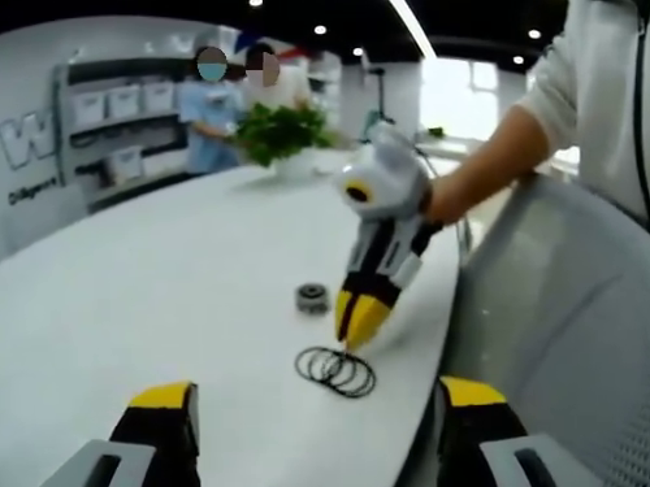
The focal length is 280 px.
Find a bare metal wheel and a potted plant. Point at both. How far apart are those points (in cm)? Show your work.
Bare metal wheel: at (311, 298), depth ≈ 31.6 cm
Potted plant: at (280, 133), depth ≈ 85.4 cm
Gap in the image plane ≈ 46.9 cm
Depth gap = 85.4 - 31.6 = 53.8 cm
Total distance = √(gap in the image plane² + depth gap²) = √(46.9² + 53.8²) = 71.4 cm
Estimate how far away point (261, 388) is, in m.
0.220
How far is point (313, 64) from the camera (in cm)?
357.0
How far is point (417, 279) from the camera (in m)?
0.370
